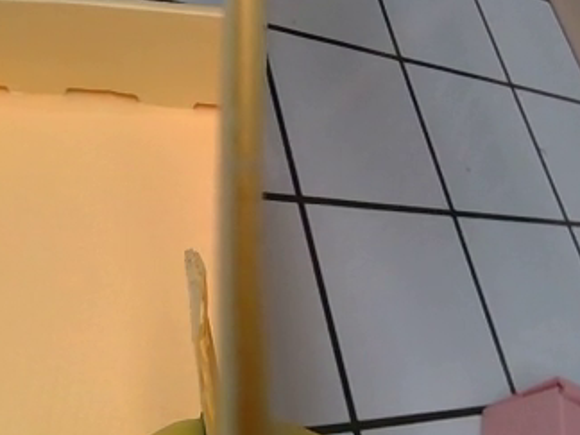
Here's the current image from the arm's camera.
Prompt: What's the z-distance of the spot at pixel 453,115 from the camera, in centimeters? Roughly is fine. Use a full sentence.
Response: Relative to the camera, the spot at pixel 453,115 sits at a depth of 42 cm.

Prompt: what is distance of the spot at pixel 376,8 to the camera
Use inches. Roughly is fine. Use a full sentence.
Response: Seen from the camera, the spot at pixel 376,8 lies at a depth of 17 in.

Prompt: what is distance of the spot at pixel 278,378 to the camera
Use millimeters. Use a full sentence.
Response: Looking through the camera, the spot at pixel 278,378 is about 269 mm away.

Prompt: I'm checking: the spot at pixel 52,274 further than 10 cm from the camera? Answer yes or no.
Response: yes

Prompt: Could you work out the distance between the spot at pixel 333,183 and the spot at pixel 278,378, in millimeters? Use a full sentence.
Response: Between the spot at pixel 333,183 and the spot at pixel 278,378, the distance is 105 mm.

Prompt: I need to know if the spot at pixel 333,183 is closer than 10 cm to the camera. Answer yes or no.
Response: no

